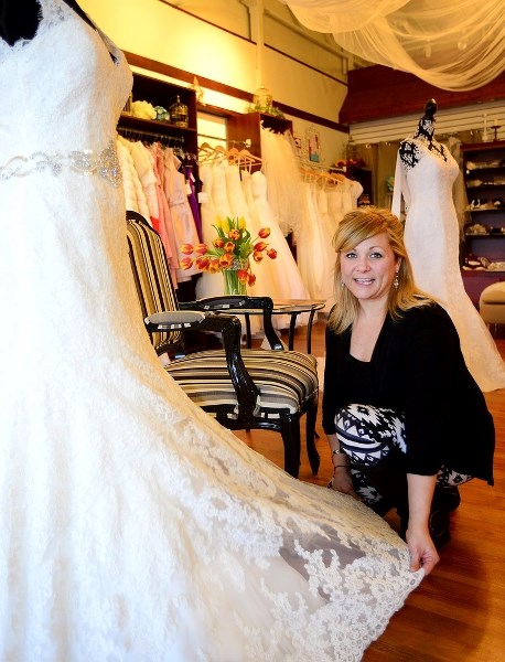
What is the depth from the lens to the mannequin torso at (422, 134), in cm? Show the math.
Edges: (433, 99), (444, 160)
Physical size across the view ≈ 36.3 cm
Size in pixels = √((444 - 433)² + (160 - 99)²) = 62 px
Focal length ≈ 600 px
Distance from the camera = focal length · physical size / size in pixels = 600 · 36.3 / 62 = 351.3 cm
